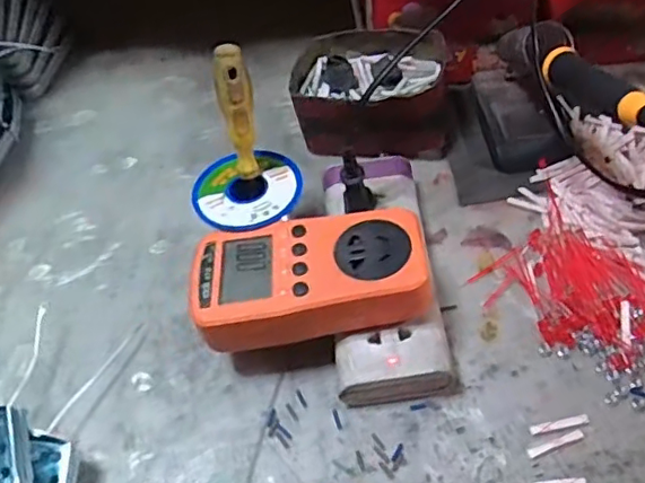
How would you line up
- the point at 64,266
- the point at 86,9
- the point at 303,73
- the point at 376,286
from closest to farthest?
1. the point at 376,286
2. the point at 64,266
3. the point at 303,73
4. the point at 86,9

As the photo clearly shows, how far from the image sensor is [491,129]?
1.567 feet

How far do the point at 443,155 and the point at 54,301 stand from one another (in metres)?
0.29

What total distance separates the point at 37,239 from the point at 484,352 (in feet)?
1.04

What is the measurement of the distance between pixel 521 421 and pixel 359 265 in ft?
0.40

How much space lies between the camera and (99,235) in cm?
46.4

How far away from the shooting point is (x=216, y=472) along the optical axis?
344 millimetres

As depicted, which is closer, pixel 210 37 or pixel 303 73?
pixel 303 73

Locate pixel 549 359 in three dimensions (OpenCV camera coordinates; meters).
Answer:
(0.133, 0.069, 0.362)

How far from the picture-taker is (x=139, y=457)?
13.99 inches

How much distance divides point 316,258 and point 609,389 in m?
0.18

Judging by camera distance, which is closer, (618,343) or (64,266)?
(618,343)

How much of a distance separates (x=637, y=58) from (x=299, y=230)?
0.37 meters

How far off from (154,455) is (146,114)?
0.31m

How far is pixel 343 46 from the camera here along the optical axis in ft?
1.68

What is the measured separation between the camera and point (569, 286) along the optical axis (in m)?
0.39

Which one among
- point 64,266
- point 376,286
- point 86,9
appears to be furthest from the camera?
point 86,9

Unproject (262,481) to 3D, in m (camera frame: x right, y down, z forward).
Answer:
(-0.030, 0.125, 0.338)

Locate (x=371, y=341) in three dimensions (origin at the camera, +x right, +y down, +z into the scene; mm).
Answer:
(28, 55, 353)

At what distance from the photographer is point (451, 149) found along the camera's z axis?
1.574ft

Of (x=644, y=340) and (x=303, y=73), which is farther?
(x=303, y=73)

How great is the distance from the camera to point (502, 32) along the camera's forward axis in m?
0.49

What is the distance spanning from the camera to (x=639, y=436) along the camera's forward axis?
326 millimetres
